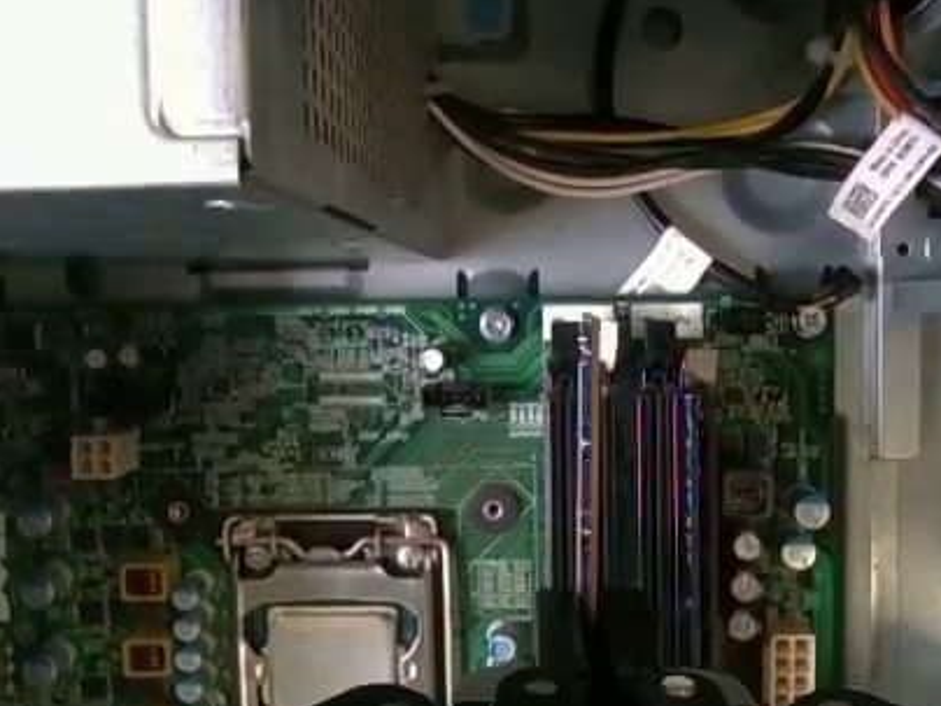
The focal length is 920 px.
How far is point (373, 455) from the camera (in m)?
0.22
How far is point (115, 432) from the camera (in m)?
0.21
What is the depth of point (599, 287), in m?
0.22
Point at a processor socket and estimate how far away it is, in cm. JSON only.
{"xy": [343, 592], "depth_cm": 21.4}
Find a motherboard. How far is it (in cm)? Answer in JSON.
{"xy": [89, 541], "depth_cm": 21.9}
